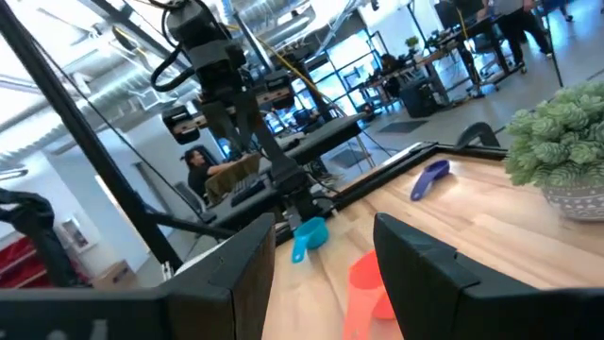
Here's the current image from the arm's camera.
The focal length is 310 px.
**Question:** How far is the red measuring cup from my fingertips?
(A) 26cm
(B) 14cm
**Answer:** A

